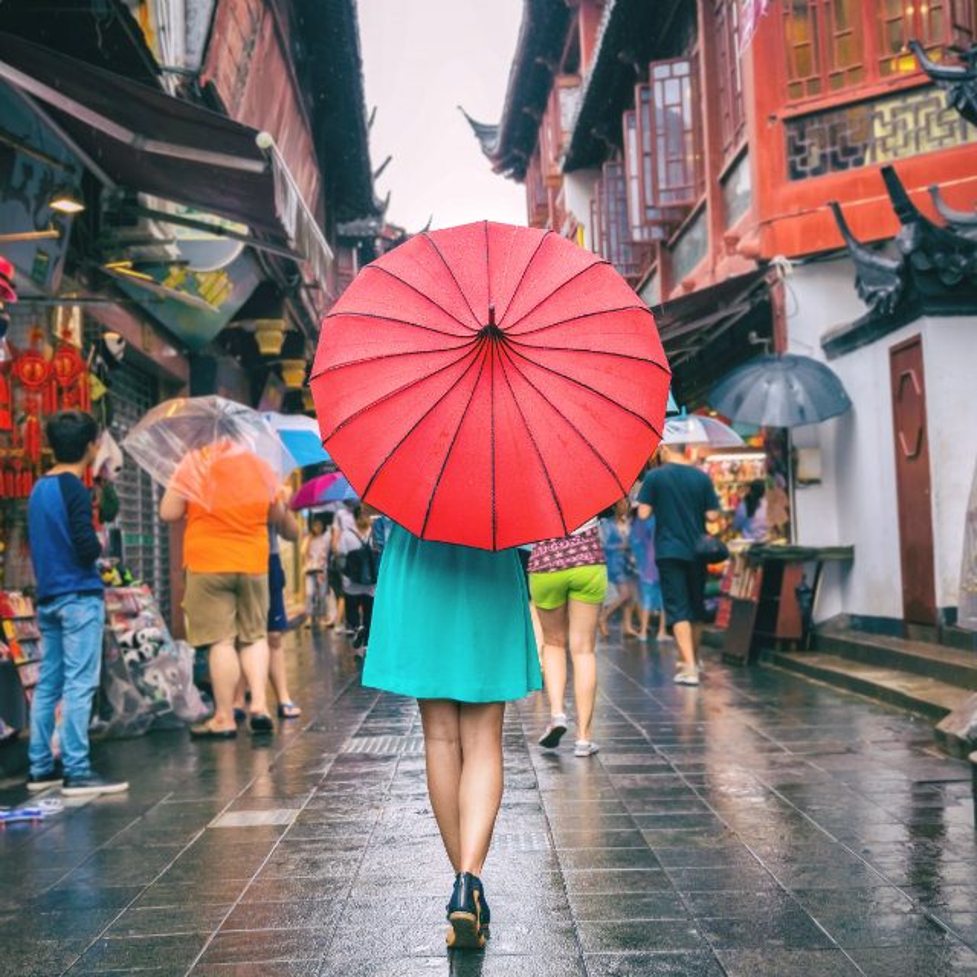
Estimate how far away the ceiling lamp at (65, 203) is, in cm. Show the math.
Edge pixels: (48, 204), (85, 204)
True size: about 23.2 cm
Size in pixels = 85 - 48 = 37 px
Focal length: about 1340 px
Depth = focal length * true size / size in pixels = 1340 * 23.2 / 37 = 840.2 cm
